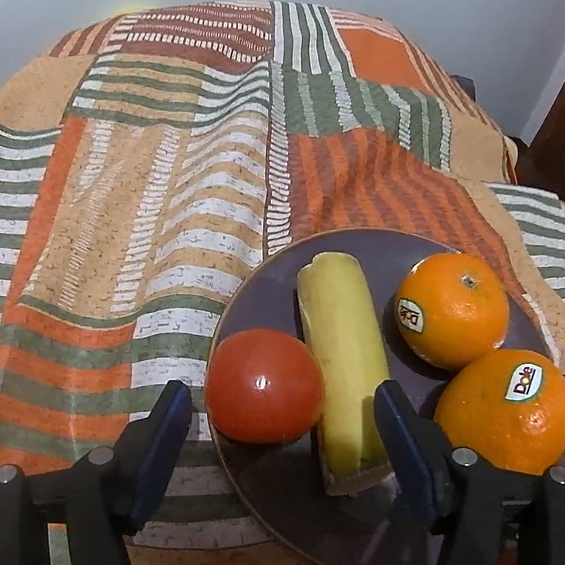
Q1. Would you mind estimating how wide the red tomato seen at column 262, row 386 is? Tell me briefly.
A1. Approximately 44 millimetres.

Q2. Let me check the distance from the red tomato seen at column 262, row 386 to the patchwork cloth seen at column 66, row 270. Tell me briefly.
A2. Straight line: 135 millimetres.

